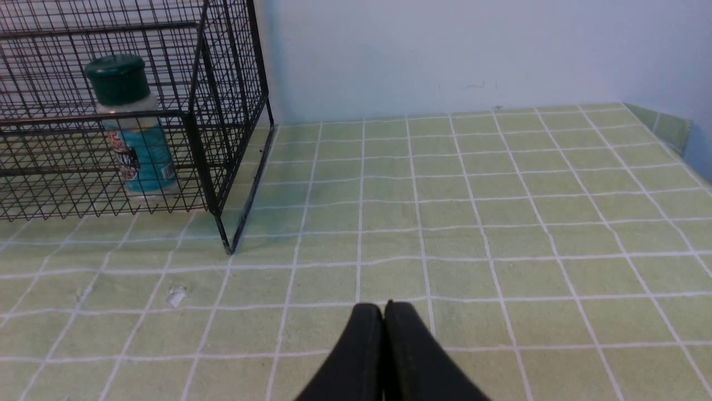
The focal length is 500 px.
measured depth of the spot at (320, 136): 55.2cm
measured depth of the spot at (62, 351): 32.2cm
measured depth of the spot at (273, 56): 54.2cm
